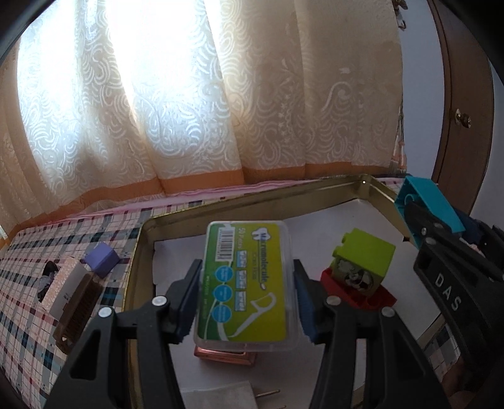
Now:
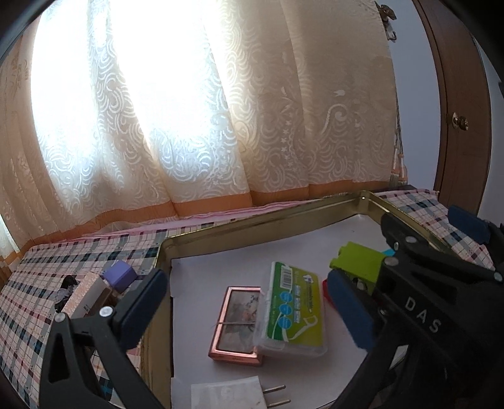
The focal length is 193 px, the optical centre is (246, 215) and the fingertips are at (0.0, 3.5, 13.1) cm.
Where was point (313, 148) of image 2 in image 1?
[312, 125]
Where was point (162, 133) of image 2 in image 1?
[149, 104]
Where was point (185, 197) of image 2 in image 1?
[172, 172]
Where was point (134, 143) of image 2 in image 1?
[119, 115]
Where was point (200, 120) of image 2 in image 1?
[190, 90]
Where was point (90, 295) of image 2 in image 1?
[69, 283]
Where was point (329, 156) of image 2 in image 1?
[329, 135]
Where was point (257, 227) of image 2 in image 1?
[249, 207]
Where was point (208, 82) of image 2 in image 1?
[201, 50]
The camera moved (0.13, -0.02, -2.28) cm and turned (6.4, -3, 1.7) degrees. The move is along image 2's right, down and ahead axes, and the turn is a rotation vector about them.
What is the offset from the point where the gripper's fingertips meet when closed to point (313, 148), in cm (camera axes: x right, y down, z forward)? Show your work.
Match in image 1: (312, 125)
Lens distortion: too large to triangulate
Depth: about 29.8 cm
Right of the camera: about 11.4 cm
Down from the camera: about -11.3 cm
Offset = (right, down, depth) - fingertips = (11.4, -11.3, 29.8) - (0.0, 3.5, 13.1) = (11.4, -14.8, 16.7) cm
Would closing now pinch that exact spot? no
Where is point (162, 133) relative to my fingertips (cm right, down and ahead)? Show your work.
Match in image 1: (149, 104)
Lens distortion: too large to triangulate
Depth: about 26.3 cm
Right of the camera: about -13.3 cm
Down from the camera: about -12.9 cm
Offset = (right, down, depth) - fingertips = (-13.3, -12.9, 26.3) - (0.0, 3.5, 13.1) = (-13.3, -16.4, 13.2) cm
Would closing now pinch that exact spot? no
